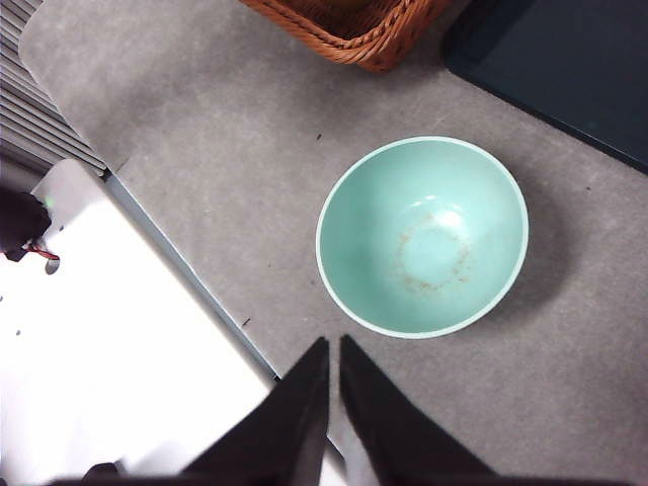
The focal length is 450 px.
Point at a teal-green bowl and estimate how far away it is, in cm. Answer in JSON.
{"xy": [421, 238], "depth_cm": 31.0}
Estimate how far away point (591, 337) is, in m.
0.258
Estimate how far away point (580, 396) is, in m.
0.252
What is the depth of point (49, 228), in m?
0.455
